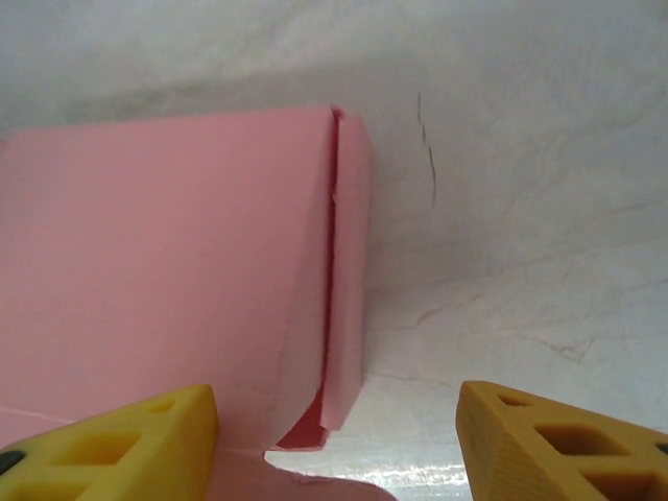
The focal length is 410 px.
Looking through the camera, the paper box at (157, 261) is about 12.1 cm away.
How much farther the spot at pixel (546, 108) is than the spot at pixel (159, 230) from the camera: 2.1 cm.
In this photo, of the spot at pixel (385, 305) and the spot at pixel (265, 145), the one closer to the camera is the spot at pixel (265, 145).
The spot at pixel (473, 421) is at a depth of 8.4 cm.
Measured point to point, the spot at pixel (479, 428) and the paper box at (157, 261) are 9.6 cm apart.
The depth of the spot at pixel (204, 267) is 11.7 cm.
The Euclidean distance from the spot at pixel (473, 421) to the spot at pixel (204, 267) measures 7.9 cm.
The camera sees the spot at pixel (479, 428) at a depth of 8.0 cm.
